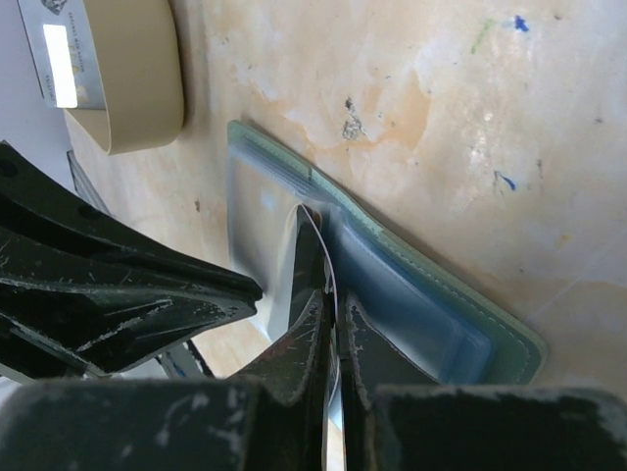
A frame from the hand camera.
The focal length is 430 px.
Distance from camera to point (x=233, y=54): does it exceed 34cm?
No
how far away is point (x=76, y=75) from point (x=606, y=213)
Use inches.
14.0
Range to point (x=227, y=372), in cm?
34.0
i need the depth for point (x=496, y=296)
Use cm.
10.9
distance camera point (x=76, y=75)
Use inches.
12.8
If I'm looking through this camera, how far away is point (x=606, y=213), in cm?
8.1
